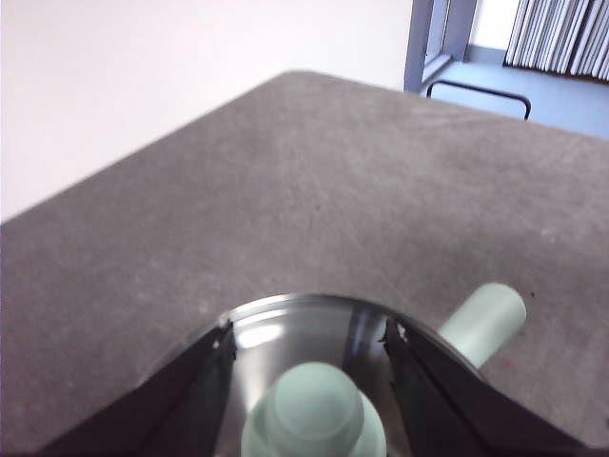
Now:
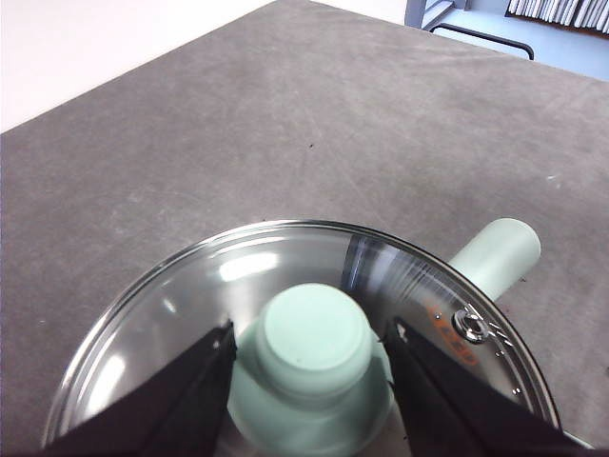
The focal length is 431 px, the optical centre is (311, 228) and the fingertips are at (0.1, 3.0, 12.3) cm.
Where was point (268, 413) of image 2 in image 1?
out of view
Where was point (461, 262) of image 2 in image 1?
[452, 328]
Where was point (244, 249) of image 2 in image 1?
[257, 324]
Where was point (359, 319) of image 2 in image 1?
[352, 397]
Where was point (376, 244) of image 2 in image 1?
[376, 315]
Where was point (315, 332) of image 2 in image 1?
[317, 409]
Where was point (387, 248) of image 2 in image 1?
[386, 318]
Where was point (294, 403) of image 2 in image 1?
out of view
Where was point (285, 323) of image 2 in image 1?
[291, 401]
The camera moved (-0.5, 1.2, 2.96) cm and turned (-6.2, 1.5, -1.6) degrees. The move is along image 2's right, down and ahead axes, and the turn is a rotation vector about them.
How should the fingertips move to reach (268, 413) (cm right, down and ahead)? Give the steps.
Match in image 1: out of view, so can't triangulate
Estimated depth ≈ 10.9 cm
Right of the camera = (x − centre x) × depth / focal length = (268 − 311) × 10.9 / 431 = -1.1 cm
Down from the camera = (y − centre y) × depth / focal length = (413 − 228) × 10.9 / 431 = 4.7 cm
From the fingertips = (right, down, depth) − fingertips = (-1.1, 4.7, 10.9) − (0.1, 3.0, 12.3) = (-1.2, 1.7, -1.4) cm
Would the fingertips close on that exact spot? maybe
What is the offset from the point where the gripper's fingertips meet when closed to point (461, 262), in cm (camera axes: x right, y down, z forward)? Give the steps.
Match in image 1: (452, 328)
Lens distortion: small
Corrected for the turn = (452, 328) rotated by (6.2, -1.5, 1.6) degrees = (435, 283)
Parallax in x = 435 − 461 = -26 px
Pixels from centre = 435 − 311 = 124 px
Depth = (focal length × move right − pixels from centre × move ahead) / parallax = (431 × (-0.5) − 124 × 2.96) / (-26) = (-215.5 − 367.04) / (-26) = -582.54 / (-26) = 22.4 cm
Right of the camera = (x − centre x) × depth / focal length = (461 − 311) × 22.4 / 431 = 7.8 cm
Down from the camera = (y − centre y) × depth / focal length = (262 − 228) × 22.4 / 431 = 1.8 cm
From the fingertips = (right, down, depth) − fingertips = (7.8, 1.8, 22.4) − (0.1, 3.0, 12.3) = (7.7, -1.2, 10.1) cm
Would the fingertips close on that exact spot? no
